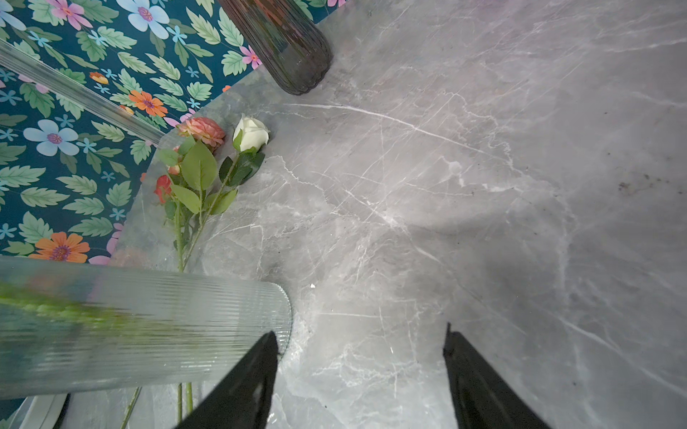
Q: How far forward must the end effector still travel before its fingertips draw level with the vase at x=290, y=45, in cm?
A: 33.6 cm.
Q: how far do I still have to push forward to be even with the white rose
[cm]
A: 32.3 cm.
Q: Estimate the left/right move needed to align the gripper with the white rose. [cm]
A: 15.7 cm to the left.
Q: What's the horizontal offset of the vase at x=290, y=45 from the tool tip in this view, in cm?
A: 9.3 cm to the left.
